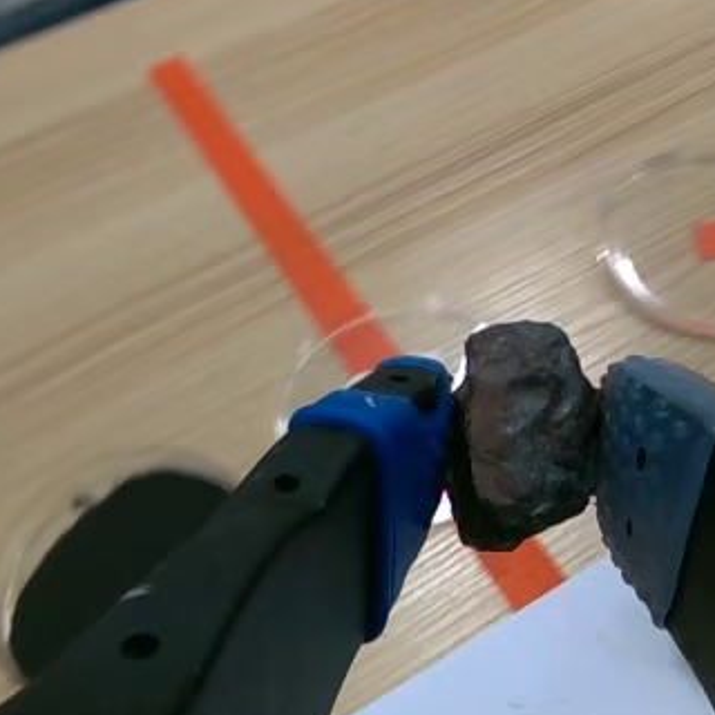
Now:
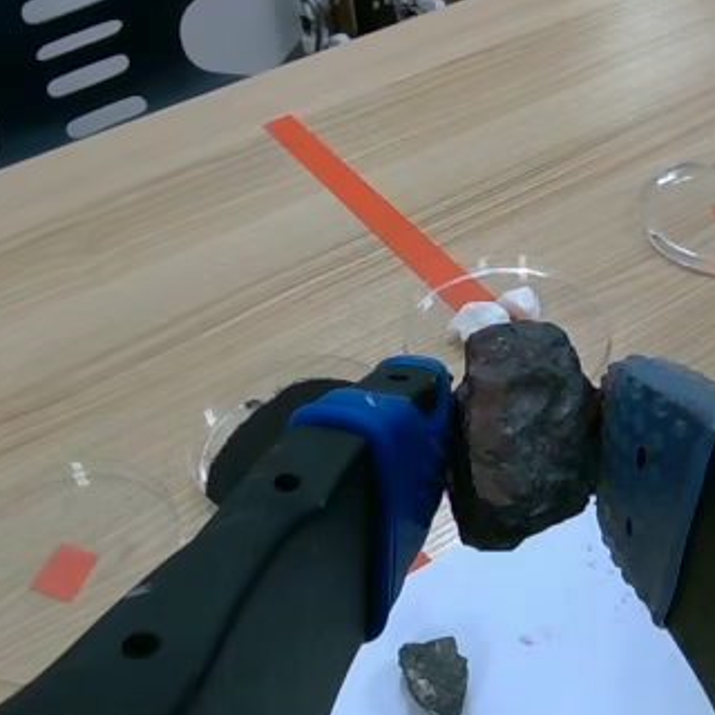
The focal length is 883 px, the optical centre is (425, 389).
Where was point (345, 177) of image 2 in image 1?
[236, 155]
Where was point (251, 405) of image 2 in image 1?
[80, 504]
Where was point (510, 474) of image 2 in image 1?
moved
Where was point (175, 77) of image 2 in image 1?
out of view
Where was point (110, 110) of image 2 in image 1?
out of view
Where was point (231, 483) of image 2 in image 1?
[40, 625]
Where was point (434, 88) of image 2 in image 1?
[363, 22]
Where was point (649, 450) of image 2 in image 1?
on the gripper
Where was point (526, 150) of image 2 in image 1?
[466, 124]
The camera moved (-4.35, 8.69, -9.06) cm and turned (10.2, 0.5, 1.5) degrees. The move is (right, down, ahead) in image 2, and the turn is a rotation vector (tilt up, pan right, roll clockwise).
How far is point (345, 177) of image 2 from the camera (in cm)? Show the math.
Same point in image 1: (236, 155)
Lens distortion: small
Corrected for the turn = (236, 155) rotated by (-10.2, -0.5, -1.5) degrees = (230, 322)
Disparity in y = 322 − 177 = 145 px
Pixels from centre = 322 − 389 = -67 px
Depth = (focal length × move down − pixels from centre × move ahead) ÷ disparity = (883 × 8.69 − (-67) × (-9.06)) ÷ 145 = (7673.27 − 607.02) ÷ 145 = 7066.25 ÷ 145 = 48.7 cm
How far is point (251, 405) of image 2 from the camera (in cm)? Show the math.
Same point in image 1: (80, 504)
Lens distortion: small
Corrected for the turn = (80, 504) rotated by (-10.2, -0.5, -1.5) degrees = (62, 680)
Disparity in y = 680 − 405 = 275 px
Pixels from centre = 680 − 389 = 291 px
Depth = (focal length × move down − pixels from centre × move ahead) ÷ disparity = (883 × 8.69 − 291 × (-9.06)) ÷ 275 = (7673.27 − (-2636.46)) ÷ 275 = 10309.73 ÷ 275 = 37.5 cm
